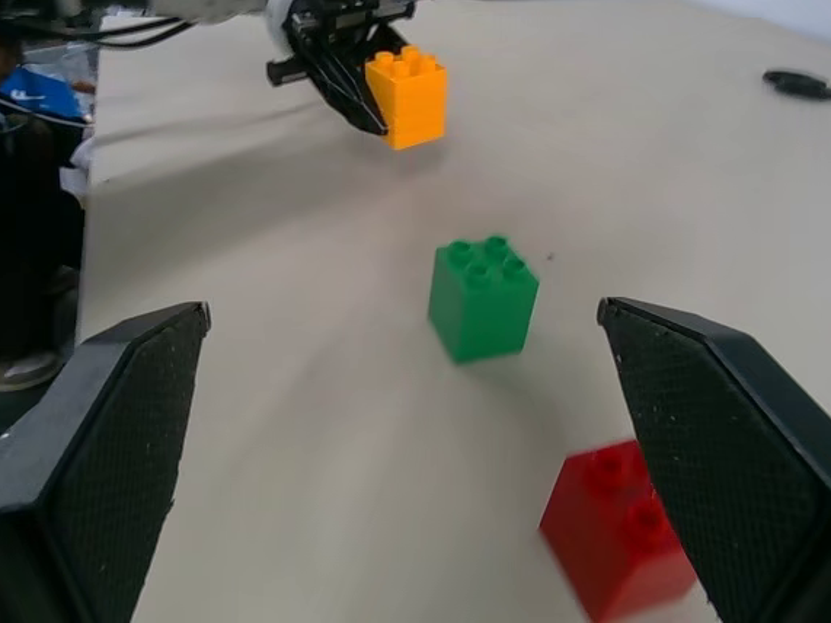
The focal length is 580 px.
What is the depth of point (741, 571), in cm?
6.6
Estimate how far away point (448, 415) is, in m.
0.215
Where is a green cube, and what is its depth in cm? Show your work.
Pixel: (483, 300)
Edge pixels: (483, 239), (483, 358)
Apparent size = 358 - 239 = 119 px
Actual size ~ 4.7 cm
Depth = focal length * actual size / apparent size = 580 * 4.7 / 119 = 22.9 cm
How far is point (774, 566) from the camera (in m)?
0.061
